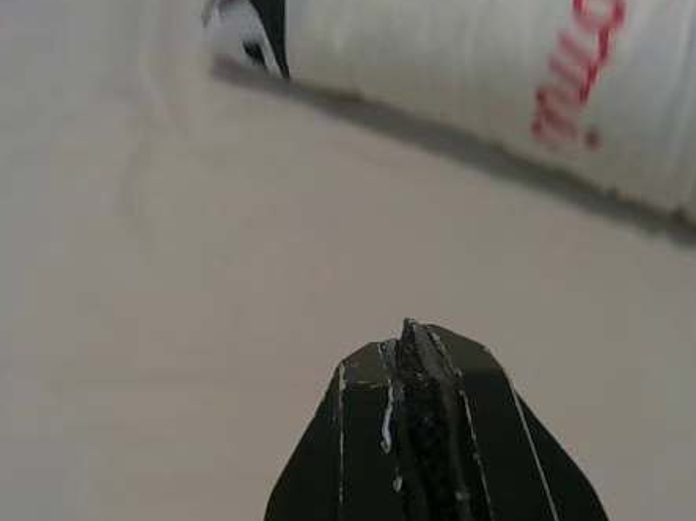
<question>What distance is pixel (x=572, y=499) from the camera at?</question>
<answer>approx. 6.4 centimeters</answer>
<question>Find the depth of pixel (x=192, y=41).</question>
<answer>approx. 42.7 centimeters</answer>
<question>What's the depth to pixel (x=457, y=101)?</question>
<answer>approx. 30.3 centimeters</answer>
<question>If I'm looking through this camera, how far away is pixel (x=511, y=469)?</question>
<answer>approx. 6.6 centimeters</answer>
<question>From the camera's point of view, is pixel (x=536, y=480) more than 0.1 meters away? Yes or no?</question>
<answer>no</answer>
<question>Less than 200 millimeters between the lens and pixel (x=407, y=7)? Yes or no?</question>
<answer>no</answer>
